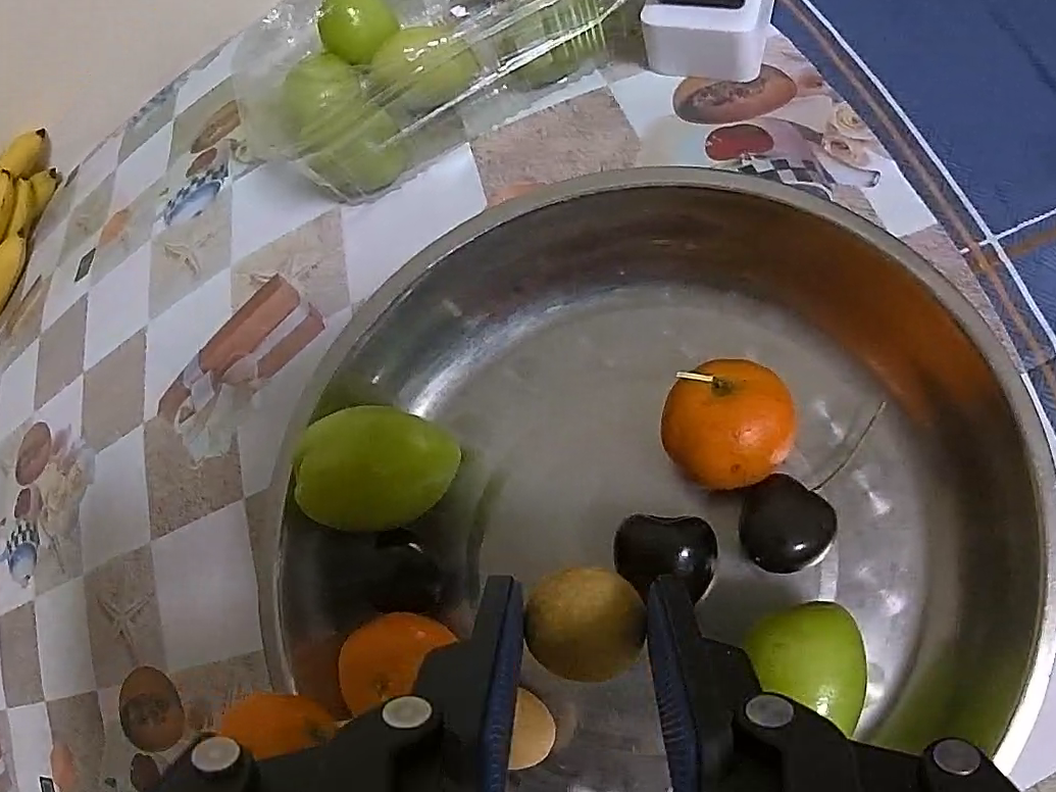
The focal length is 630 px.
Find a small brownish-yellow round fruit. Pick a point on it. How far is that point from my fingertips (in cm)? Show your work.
Where the fingertips would meet: pixel (583, 606), depth ≈ 12.9 cm
Small brownish-yellow round fruit: pixel (583, 614), depth ≈ 11.8 cm
Ahead = object depth − fingertip depth = 11.8 − 12.9 = -1.1 cm
Right of the fingertips ≈ 0.0 cm
Down from the fingertips ≈ -0.1 cm
Distance = √(ahead² + right² + down²) = √((-1.1)² + 0.0² + (-0.1)²) = 1.1 cm
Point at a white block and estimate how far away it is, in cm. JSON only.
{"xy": [691, 39], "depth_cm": 21.4}
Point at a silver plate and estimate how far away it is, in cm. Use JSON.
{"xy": [543, 329], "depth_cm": 20.9}
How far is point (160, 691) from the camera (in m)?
0.213
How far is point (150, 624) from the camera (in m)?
0.224
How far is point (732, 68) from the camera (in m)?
0.222
